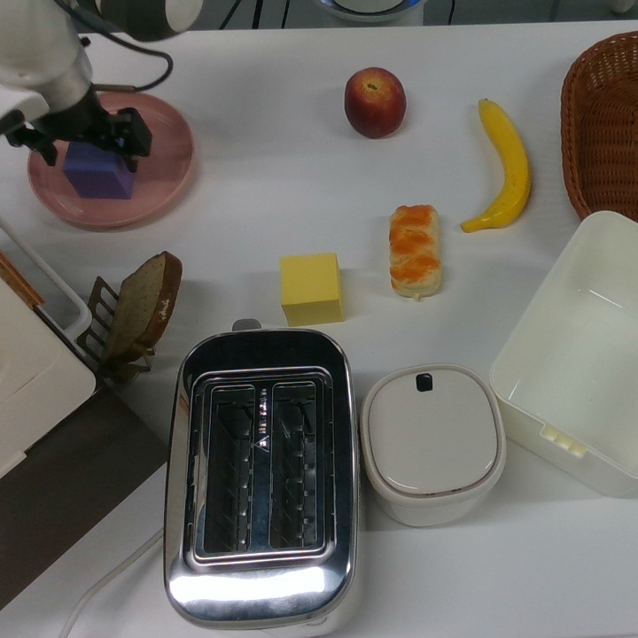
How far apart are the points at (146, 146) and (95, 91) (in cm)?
8.6
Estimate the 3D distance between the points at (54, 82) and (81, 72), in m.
0.034
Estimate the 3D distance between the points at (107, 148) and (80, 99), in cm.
9.4
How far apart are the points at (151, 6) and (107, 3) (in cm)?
4.1
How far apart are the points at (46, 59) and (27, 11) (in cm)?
6.3
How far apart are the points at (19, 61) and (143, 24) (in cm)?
11.3
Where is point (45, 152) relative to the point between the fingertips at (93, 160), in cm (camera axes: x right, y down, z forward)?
-4.0, -0.2, -3.3
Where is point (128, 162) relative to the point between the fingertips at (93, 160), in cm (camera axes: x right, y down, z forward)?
4.8, 0.6, -2.0
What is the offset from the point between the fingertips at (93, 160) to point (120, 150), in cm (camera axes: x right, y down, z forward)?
5.1, -0.2, -4.8
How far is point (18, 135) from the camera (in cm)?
86.1
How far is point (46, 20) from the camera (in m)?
0.666
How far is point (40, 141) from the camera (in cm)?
86.1
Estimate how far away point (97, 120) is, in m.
0.832
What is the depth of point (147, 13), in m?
0.678
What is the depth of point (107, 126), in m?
0.846
